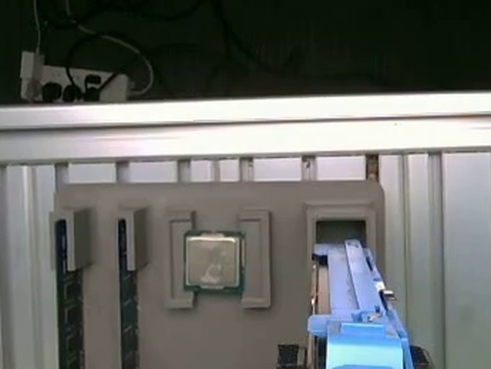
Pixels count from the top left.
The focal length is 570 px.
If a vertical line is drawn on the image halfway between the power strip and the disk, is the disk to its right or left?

right

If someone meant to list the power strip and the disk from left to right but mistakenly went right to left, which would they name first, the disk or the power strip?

the disk

